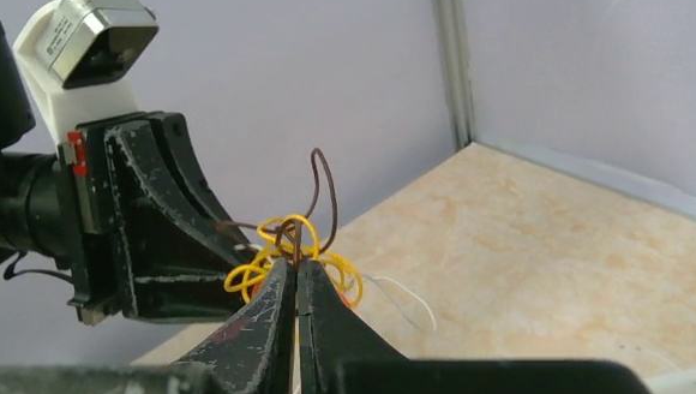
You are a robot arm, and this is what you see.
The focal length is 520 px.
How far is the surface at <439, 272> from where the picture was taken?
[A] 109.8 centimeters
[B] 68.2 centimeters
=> [B] 68.2 centimeters
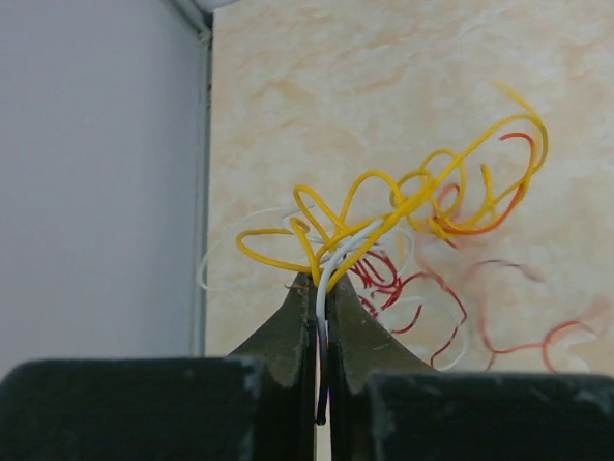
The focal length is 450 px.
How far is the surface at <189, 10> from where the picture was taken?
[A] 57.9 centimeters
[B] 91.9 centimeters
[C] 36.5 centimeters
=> [A] 57.9 centimeters
